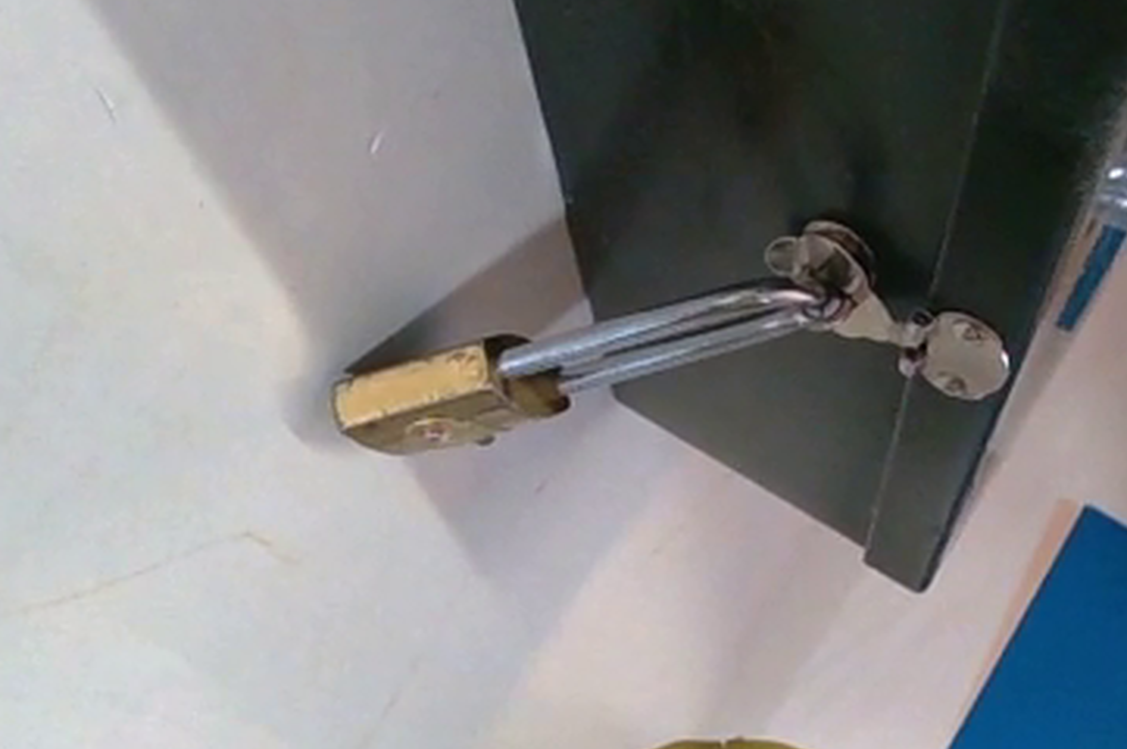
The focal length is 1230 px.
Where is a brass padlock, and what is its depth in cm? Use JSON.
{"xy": [447, 397], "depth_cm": 17.6}
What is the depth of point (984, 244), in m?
0.150
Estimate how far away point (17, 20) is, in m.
0.109
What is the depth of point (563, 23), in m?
0.171
